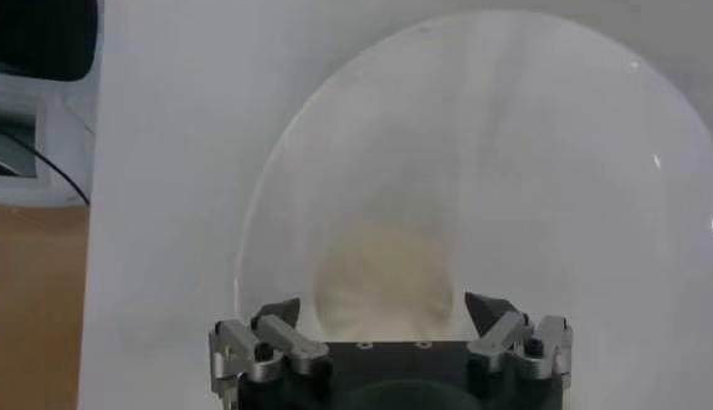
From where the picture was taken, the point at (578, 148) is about 0.254 meters away.
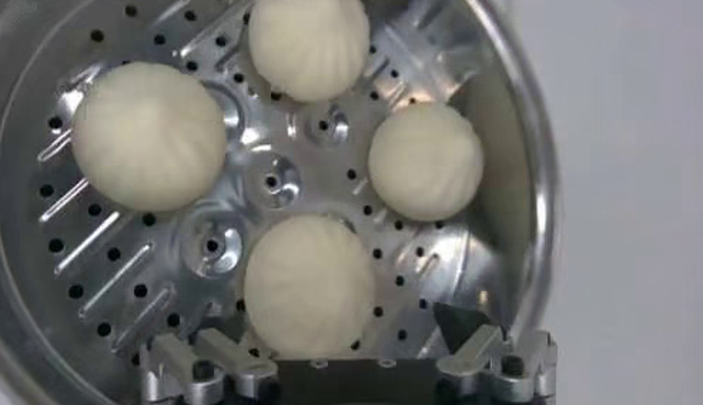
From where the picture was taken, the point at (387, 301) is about 0.293 meters away.
